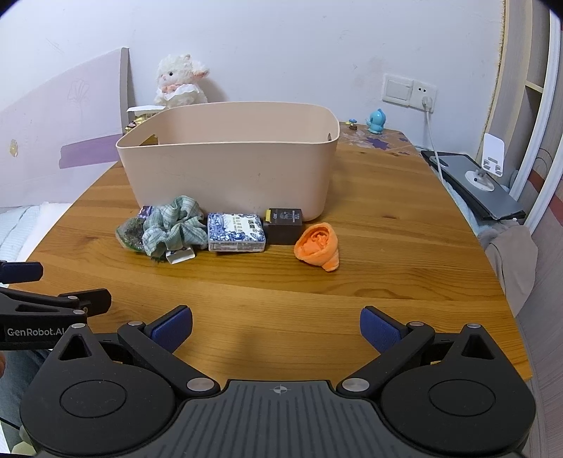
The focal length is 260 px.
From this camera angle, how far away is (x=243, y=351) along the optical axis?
21.7 centimetres

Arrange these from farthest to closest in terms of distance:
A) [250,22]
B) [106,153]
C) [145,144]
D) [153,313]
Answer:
1. [106,153]
2. [250,22]
3. [145,144]
4. [153,313]

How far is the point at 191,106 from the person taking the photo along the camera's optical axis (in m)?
0.402

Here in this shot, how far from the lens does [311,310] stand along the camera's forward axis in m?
0.250

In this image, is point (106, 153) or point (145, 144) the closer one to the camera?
point (145, 144)

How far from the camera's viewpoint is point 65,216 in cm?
36.2

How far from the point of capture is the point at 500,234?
1.438 ft

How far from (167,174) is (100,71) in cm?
68.9

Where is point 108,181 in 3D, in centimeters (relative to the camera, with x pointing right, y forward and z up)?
(-35.8, 44.5, 13.7)

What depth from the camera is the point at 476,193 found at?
523 millimetres

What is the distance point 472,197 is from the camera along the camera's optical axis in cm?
51.7

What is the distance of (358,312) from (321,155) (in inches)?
6.70

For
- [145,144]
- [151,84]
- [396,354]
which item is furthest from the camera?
[151,84]

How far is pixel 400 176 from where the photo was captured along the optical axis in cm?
46.3

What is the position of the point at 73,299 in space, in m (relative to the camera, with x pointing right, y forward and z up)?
(-0.135, 0.128, -0.033)

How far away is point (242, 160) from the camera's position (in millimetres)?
271

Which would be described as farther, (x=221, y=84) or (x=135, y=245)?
(x=221, y=84)

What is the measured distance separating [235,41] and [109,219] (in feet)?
1.909

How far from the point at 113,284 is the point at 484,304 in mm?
449

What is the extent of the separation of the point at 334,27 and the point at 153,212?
65.5cm

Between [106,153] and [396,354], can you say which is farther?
[106,153]

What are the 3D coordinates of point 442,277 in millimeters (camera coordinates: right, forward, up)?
(199, 280, -37)

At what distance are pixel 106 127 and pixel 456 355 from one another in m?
0.943
